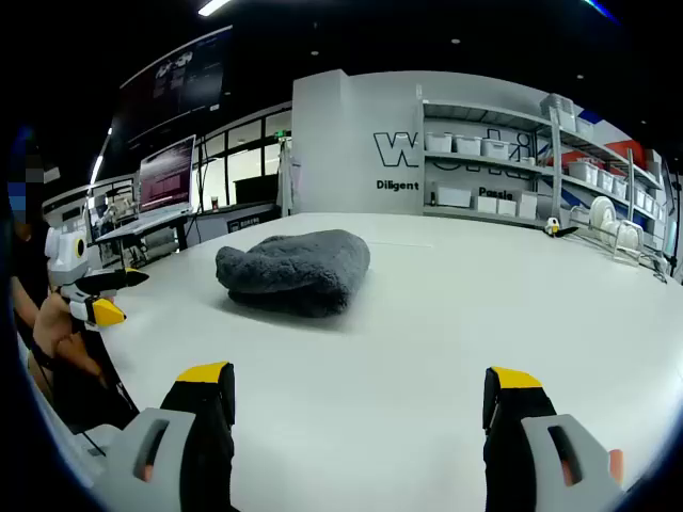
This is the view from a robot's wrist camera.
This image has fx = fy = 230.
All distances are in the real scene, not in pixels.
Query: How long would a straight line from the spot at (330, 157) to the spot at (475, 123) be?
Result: 193.4 centimetres.
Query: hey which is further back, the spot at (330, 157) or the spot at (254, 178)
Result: The spot at (254, 178).
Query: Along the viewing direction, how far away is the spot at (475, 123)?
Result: 209.0 centimetres.
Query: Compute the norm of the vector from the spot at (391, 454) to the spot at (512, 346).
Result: 17.5 centimetres.
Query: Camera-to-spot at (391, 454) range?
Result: 10.5 centimetres.
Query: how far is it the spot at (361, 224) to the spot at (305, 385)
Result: 77.3 centimetres.
